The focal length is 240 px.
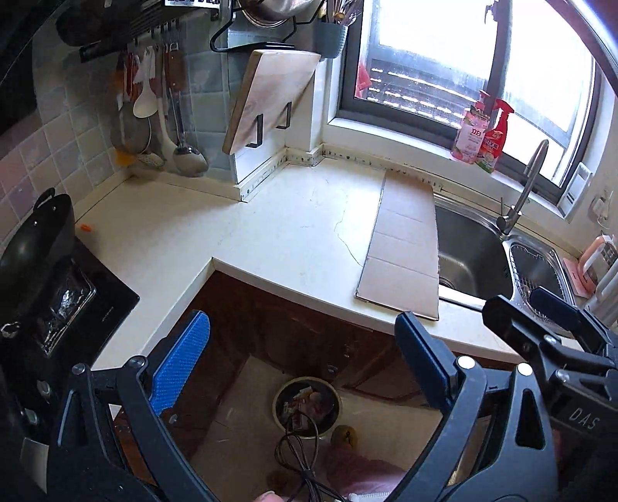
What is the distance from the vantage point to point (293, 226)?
58.4 centimetres

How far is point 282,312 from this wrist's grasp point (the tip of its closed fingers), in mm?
424

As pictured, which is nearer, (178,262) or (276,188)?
(178,262)

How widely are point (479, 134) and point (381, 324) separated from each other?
74.6cm

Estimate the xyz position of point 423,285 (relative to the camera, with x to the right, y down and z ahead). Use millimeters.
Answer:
(257, 93, 468)

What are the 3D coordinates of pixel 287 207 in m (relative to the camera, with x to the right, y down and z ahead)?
(-0.048, -0.094, 0.631)

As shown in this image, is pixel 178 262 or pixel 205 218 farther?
pixel 205 218

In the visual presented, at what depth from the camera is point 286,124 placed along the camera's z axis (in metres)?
0.64

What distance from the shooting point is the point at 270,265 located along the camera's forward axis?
495mm

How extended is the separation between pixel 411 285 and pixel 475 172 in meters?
0.56

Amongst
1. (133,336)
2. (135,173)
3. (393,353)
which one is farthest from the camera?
(135,173)

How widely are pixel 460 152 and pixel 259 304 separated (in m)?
0.84

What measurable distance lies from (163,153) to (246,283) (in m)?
0.44

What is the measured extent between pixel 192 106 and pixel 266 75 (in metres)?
0.21

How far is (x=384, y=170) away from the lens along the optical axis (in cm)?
81.5

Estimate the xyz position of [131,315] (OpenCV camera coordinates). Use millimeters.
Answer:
(-356, 149, 374)

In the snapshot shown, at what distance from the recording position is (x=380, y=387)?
2.279 ft

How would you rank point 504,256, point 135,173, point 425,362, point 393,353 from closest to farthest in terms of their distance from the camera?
point 425,362
point 393,353
point 504,256
point 135,173

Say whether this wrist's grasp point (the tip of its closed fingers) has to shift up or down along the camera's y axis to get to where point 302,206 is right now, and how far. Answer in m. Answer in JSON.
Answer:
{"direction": "up", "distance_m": 0.132}

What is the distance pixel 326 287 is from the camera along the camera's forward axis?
0.47 m

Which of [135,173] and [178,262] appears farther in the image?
[135,173]

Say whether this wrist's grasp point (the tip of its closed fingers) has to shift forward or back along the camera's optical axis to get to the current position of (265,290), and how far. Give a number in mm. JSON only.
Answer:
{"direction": "forward", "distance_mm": 361}

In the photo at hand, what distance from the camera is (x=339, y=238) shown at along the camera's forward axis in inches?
22.25

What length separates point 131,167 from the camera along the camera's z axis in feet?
2.29

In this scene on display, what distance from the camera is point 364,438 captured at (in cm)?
78.8

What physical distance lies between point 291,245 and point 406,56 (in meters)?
0.82

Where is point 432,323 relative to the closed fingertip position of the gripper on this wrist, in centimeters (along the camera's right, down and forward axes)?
(25.5, 12.9, 27.9)
